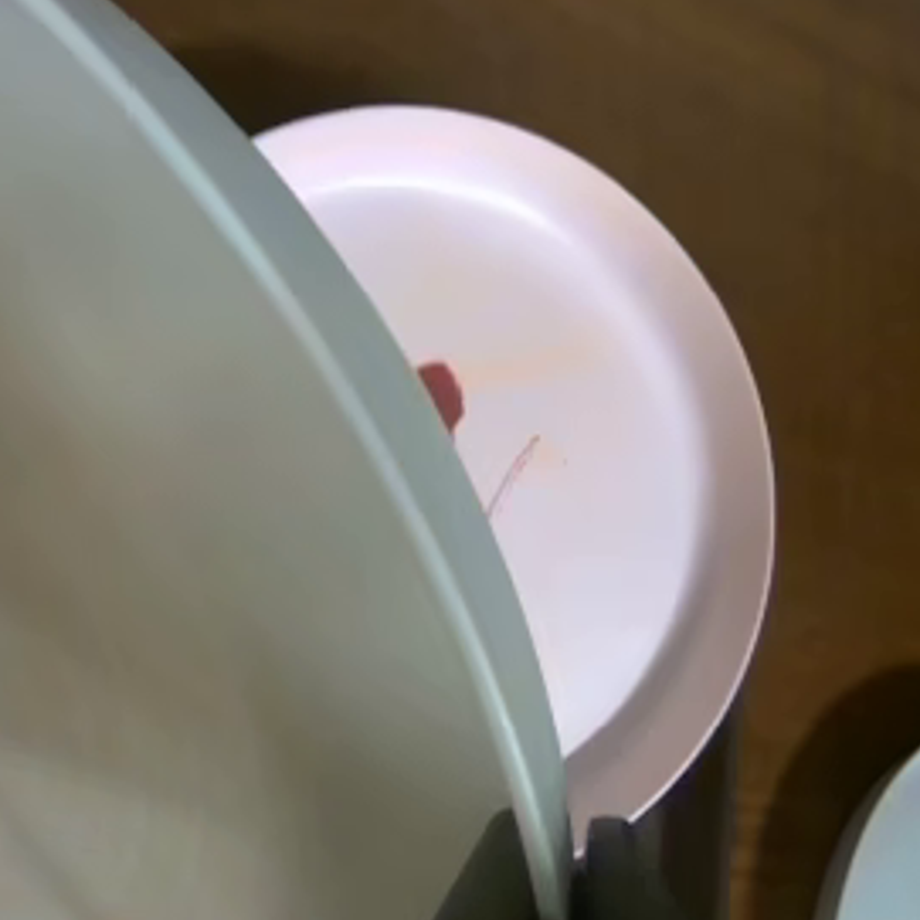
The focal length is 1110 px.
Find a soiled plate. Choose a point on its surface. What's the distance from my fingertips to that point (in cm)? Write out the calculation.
Where the fingertips would meet: pixel (554, 869), depth ≈ 9.5 cm
Soiled plate: pixel (534, 283), depth ≈ 29.7 cm
Ahead = object depth - fingertip depth = 29.7 - 9.5 = 20.2 cm
Right of the fingertips ≈ -0.6 cm
Down from the fingertips ≈ -8.4 cm
Straight-line distance = √(ahead² + right² + down²) = √(20.2² + (-0.6)² + (-8.4)²) = 21.9 cm
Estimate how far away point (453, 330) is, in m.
0.288
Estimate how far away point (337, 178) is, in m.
0.270
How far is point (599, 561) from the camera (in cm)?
29.8
